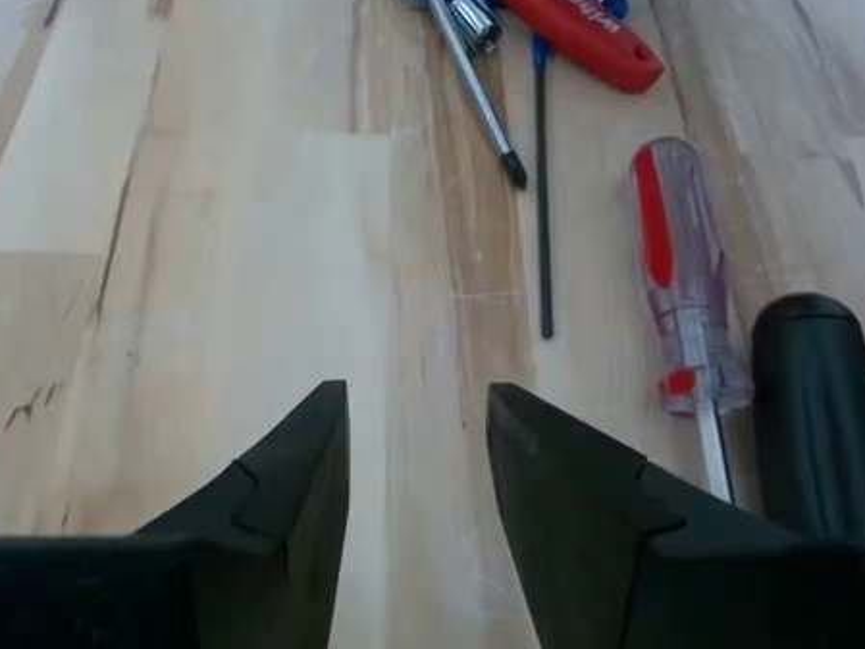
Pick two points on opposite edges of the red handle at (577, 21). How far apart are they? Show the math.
Actual size ≈ 2.5 cm
Edges: (553, 49), (596, 1)
Size in the image = √((596 − 553)² + (49 − 1)²) = 64 px
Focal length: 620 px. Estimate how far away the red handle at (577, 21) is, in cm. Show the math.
Distance from the camera = focal length × actual size / size in the image = 620 × 2.5 / 64 = 24.2 cm
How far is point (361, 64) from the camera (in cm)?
24.7
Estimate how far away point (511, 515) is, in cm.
9.2
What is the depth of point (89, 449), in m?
0.169
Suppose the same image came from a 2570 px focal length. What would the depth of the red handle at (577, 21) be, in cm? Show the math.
Distance from the camera = focal length × actual size / size in the image = 2570 × 2.5 / 64 = 100.4 cm
